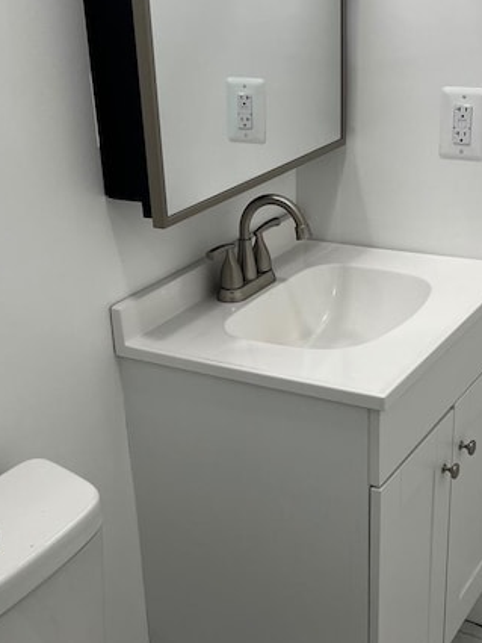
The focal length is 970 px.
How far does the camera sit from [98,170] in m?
1.48

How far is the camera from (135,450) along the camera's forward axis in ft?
5.41

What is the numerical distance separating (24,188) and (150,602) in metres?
0.81

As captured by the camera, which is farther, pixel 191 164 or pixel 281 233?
pixel 281 233

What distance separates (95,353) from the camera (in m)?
1.55

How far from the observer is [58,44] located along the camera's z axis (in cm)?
138

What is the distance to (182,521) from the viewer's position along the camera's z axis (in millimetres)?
1643

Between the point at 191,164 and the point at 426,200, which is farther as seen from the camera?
the point at 426,200

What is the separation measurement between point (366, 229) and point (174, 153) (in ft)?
1.96

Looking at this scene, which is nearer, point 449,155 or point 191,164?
point 191,164

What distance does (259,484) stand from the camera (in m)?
1.52

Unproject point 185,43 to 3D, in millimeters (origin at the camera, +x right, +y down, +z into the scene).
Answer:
(-82, -407, 1457)

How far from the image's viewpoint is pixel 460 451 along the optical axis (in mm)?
1686

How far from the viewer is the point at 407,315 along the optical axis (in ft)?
5.88

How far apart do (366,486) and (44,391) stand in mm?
499

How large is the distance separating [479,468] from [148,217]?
0.82 meters

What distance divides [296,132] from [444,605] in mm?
900

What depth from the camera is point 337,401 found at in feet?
4.51

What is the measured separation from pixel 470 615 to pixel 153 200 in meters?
1.25

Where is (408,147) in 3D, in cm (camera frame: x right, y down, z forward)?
(31, -32, 185)

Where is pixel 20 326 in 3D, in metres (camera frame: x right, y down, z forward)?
(-0.32, 0.01, 1.40)
